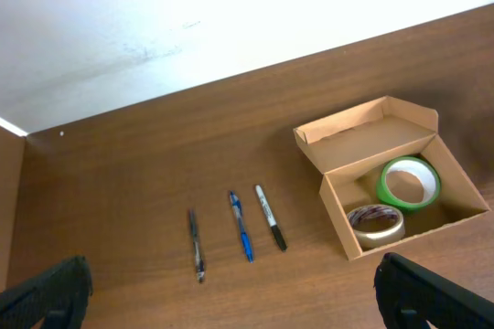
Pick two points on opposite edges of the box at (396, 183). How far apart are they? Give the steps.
Physical size ≈ 26.2 cm
Edge pixels: (361, 104), (419, 235)
Apparent size = √((419 - 361)² + (235 - 104)²) = 143 px
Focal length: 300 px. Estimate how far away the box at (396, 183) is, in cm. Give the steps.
Depth = focal length × physical size / apparent size = 300 × 26.2 / 143 = 55.0 cm
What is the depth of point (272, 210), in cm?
57.5
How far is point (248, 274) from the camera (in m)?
0.54
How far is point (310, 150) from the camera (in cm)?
55.9
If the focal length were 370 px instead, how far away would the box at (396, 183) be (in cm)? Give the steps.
Depth = focal length × physical size / apparent size = 370 × 26.2 / 143 = 67.8 cm
